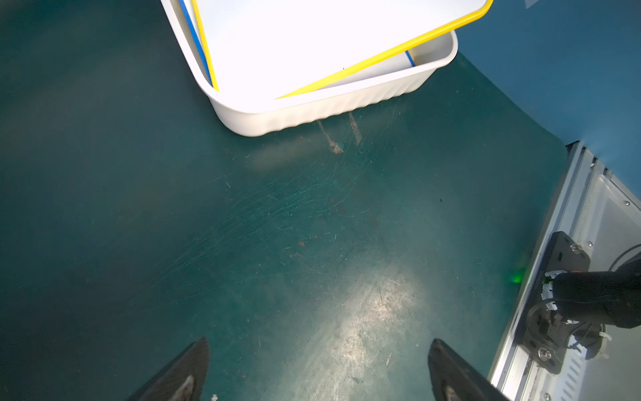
What offset, measured in the gripper's frame, separates the fingertips from the storage box @ (312, 114)? No need to be exact. Reply in plain English. About 0 in to the left, 3 in up and 9 in forward.
Looking through the wrist camera, do I go up or down to face the yellow-edged whiteboard @ (312, 42) head-on? Reply in plain English. Go up.
How far does the hand have to reach forward to get level with the yellow-edged whiteboard @ (312, 42)? No need to be exact. Reply in plain English. Approximately 11 in.
